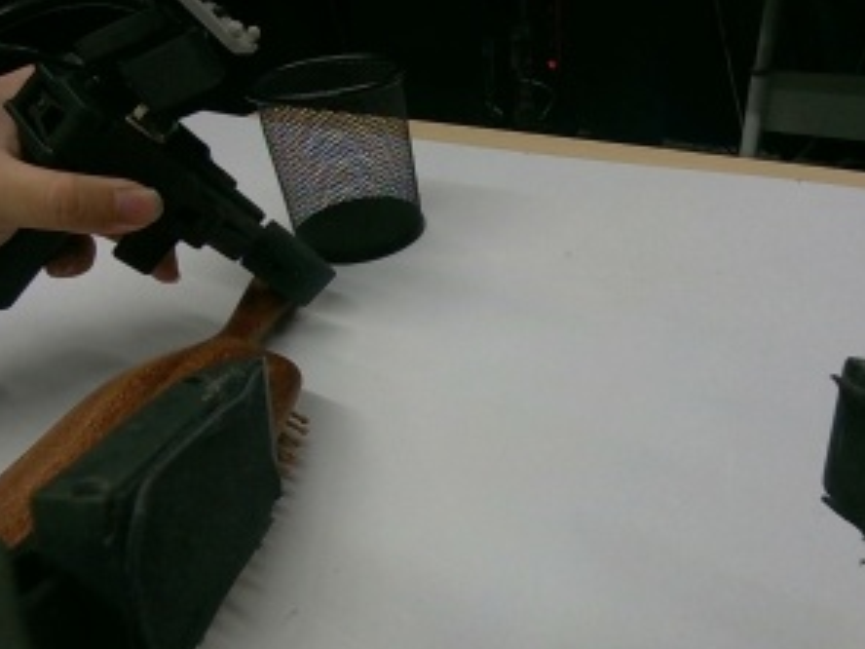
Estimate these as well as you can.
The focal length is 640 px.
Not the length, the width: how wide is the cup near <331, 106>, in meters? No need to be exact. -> 0.07 meters
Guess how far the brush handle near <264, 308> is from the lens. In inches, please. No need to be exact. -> 12 inches
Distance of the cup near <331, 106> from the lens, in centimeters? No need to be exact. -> 32 centimeters
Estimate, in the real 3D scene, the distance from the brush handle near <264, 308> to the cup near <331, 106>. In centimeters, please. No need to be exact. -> 11 centimeters
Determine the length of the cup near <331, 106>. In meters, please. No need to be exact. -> 0.13 meters
